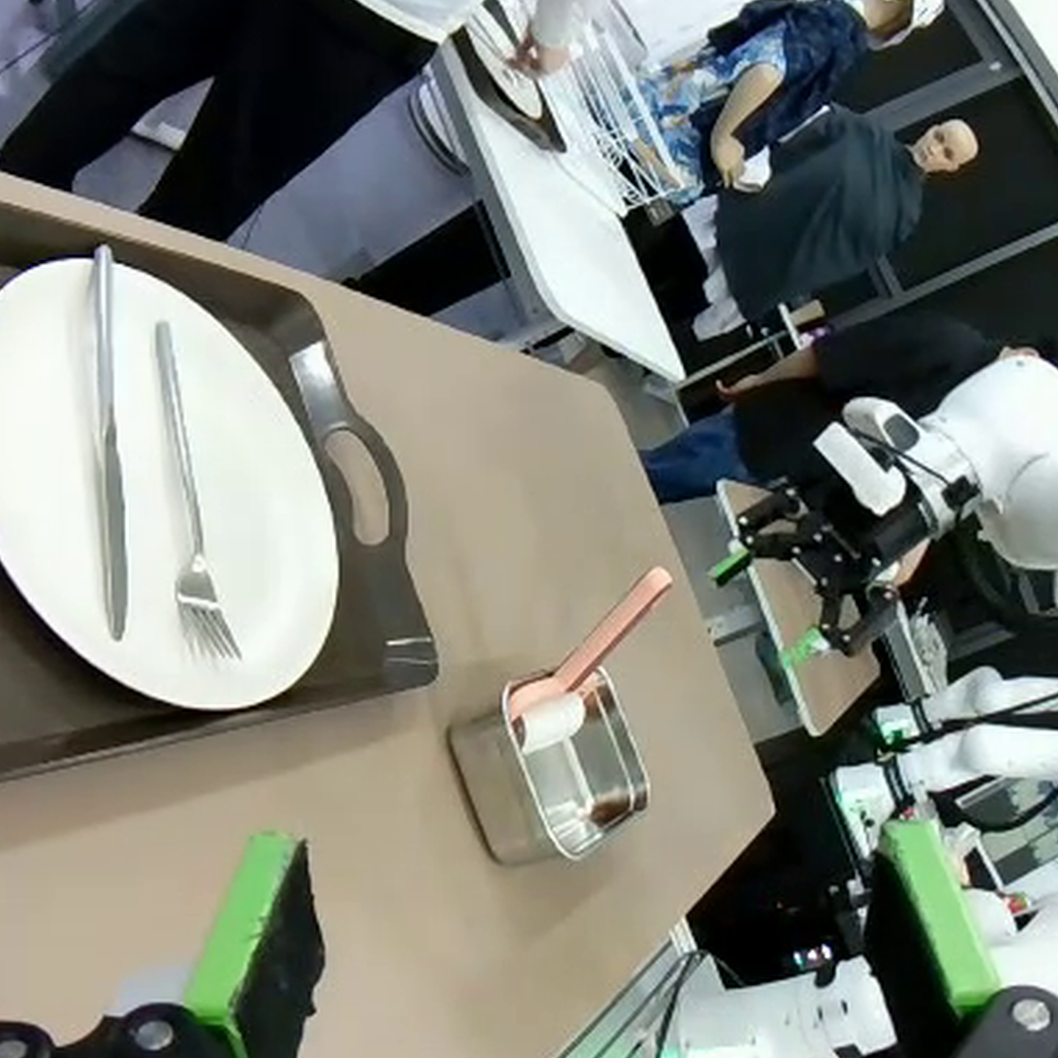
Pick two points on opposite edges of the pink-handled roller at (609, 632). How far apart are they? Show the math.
Physical size ~ 13.9 cm
Opposite edges: (512, 719), (670, 579)
Apparent size = sqrt((670 - 512)**2 + (719 - 579)**2) = 211 px
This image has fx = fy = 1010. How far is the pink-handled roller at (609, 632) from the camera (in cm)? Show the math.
Depth = focal length * physical size / apparent size = 1010 * 13.9 / 211 = 66.5 cm
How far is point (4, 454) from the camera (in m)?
0.400
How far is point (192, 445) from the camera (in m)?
0.526
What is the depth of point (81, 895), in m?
0.370
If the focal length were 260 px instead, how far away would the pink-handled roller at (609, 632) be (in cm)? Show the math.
Depth = focal length * physical size / apparent size = 260 * 13.9 / 211 = 17.1 cm
